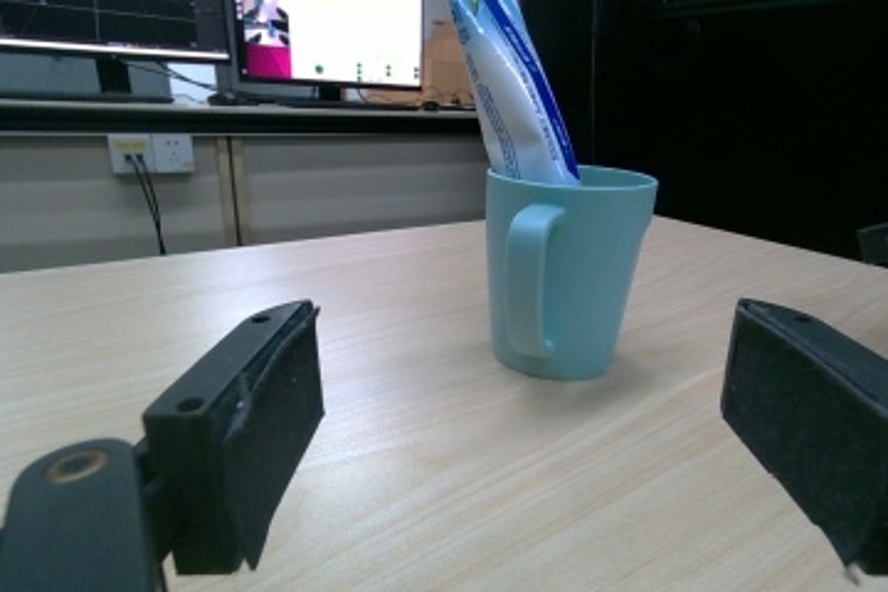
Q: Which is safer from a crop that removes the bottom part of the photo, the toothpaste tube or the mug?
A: The toothpaste tube.
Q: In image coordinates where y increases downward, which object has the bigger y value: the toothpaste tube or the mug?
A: The mug.
